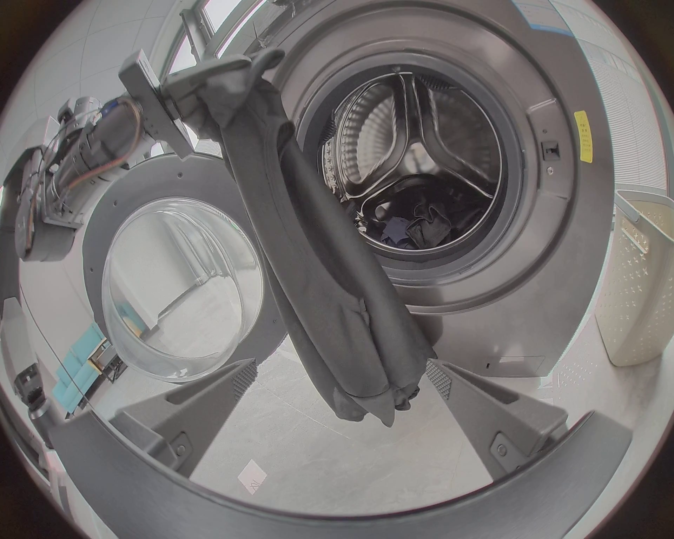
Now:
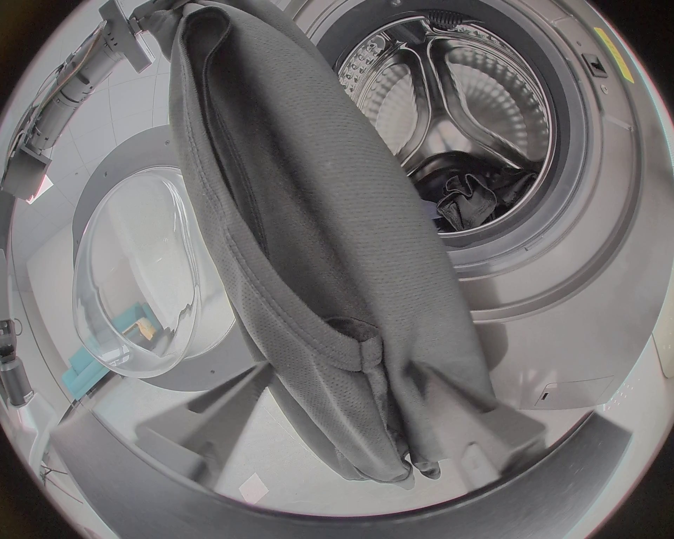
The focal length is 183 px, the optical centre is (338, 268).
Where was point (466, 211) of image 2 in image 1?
[427, 233]
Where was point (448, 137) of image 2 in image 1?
[420, 156]
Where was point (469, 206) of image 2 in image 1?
[430, 229]
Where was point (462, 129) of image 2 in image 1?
[432, 153]
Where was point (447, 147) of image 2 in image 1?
[418, 167]
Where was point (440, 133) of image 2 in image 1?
[414, 152]
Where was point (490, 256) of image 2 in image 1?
[436, 276]
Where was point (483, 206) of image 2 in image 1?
[441, 230]
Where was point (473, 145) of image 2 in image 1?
[439, 168]
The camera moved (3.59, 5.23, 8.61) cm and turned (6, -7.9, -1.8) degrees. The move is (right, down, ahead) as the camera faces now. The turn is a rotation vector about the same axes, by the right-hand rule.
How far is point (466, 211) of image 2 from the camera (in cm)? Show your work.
In image 1: (427, 233)
Lens distortion: too large to triangulate
Depth by eye: about 21.9 cm
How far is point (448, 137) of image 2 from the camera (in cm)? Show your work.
In image 1: (420, 156)
Lens distortion: too large to triangulate
Depth by eye: about 29.4 cm
